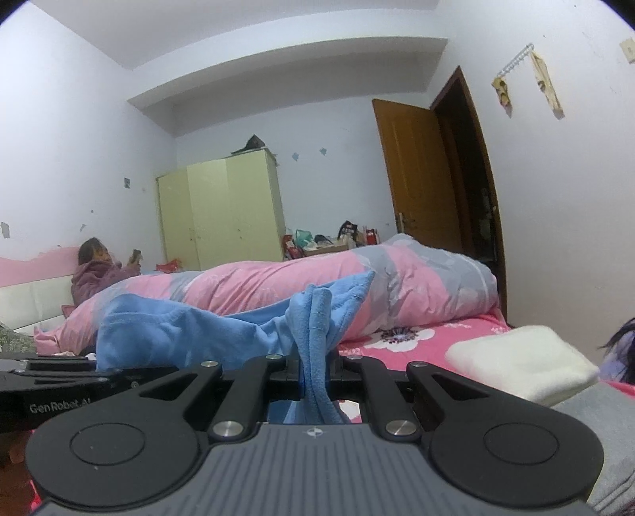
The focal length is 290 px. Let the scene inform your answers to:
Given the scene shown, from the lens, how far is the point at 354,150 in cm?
262.1

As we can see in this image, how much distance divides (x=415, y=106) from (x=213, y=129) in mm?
2009

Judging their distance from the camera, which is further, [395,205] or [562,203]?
[395,205]

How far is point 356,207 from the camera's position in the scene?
267.0 cm

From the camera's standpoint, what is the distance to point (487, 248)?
2220mm

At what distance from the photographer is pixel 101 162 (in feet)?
5.292

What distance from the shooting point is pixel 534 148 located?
3.884 ft

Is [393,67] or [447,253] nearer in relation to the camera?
[447,253]

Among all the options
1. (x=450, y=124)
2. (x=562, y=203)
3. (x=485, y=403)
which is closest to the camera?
(x=485, y=403)

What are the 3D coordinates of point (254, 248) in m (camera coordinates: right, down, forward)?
(-0.495, -0.202, 2.366)

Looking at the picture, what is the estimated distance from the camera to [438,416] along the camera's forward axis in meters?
0.063

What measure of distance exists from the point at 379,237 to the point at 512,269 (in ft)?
4.077

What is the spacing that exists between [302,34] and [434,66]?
1.251m

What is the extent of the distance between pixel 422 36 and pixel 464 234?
5.985 ft

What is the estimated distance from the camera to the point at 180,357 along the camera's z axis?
176 mm

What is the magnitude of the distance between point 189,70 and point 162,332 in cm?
247.5

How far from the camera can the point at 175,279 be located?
896mm

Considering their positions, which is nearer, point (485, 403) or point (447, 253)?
point (485, 403)

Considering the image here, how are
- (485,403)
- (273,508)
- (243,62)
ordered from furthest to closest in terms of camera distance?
(243,62) > (485,403) > (273,508)

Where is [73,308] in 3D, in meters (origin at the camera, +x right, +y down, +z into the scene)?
(-1.256, 0.183, 1.152)

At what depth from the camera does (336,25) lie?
1.684 metres

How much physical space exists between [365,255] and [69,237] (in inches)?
65.71

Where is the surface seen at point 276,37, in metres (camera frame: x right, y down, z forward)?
(-0.297, -1.797, 1.723)
